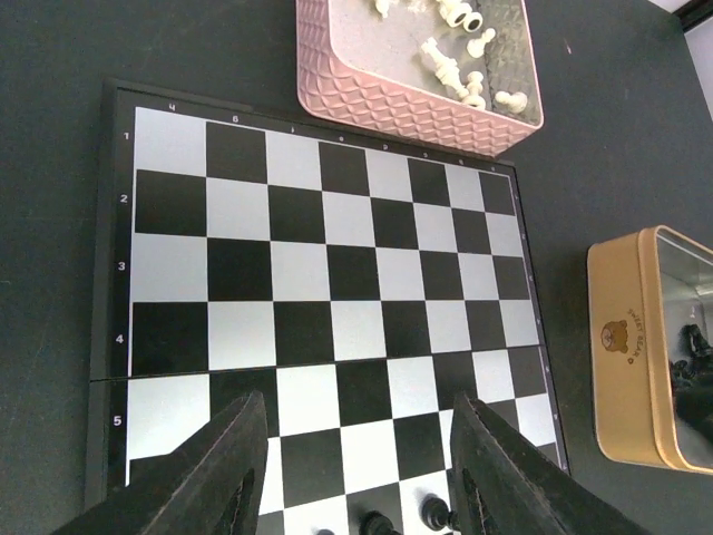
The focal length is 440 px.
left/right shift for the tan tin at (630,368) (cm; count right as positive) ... 19.8
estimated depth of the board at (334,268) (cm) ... 24.0
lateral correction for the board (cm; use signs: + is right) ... -1.6
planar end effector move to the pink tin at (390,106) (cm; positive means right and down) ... 1.6, -4.6
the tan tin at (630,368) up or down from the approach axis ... down
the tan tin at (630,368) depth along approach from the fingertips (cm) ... 18.9
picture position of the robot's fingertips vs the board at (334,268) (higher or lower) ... lower
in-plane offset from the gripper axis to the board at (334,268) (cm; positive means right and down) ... -1.6, 3.1
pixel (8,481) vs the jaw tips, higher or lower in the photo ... lower
